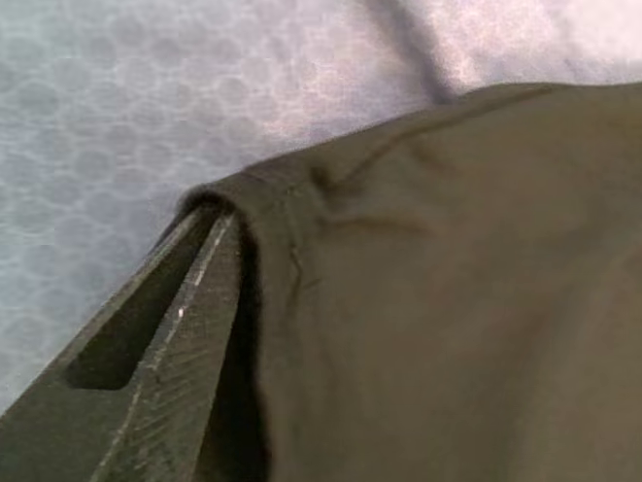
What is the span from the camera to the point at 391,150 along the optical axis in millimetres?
163

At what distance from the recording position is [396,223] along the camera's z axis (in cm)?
15.5

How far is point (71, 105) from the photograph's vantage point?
13.7 cm

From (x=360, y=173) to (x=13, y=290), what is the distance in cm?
7.7

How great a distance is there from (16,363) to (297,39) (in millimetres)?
93

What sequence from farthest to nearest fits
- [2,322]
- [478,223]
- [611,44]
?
1. [611,44]
2. [478,223]
3. [2,322]

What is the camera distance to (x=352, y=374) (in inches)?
5.88

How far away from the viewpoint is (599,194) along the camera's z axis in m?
0.191

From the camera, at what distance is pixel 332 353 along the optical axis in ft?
0.485

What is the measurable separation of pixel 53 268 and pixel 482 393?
0.345 feet

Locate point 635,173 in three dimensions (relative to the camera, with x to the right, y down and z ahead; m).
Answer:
(0.105, -0.023, 0.198)

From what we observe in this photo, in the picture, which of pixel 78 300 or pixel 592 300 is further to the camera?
pixel 592 300

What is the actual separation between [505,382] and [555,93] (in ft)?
0.293

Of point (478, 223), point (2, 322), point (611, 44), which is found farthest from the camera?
point (611, 44)

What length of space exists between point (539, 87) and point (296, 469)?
0.128m

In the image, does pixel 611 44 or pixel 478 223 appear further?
pixel 611 44

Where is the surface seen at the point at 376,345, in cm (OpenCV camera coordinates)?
(1.4, 2.5, 15.3)

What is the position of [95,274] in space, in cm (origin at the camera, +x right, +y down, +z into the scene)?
(-4.5, 0.7, 13.8)

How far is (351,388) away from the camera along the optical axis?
0.490ft

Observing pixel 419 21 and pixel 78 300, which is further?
pixel 419 21

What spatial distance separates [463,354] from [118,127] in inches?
3.85

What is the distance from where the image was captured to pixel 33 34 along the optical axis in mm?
135

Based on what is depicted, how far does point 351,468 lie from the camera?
14.8 cm
